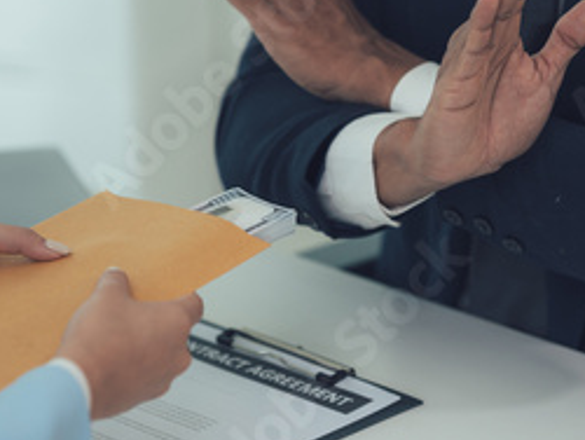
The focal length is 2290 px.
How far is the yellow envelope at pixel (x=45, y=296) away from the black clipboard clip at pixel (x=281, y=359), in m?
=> 0.23
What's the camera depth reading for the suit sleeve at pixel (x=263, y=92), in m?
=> 1.93
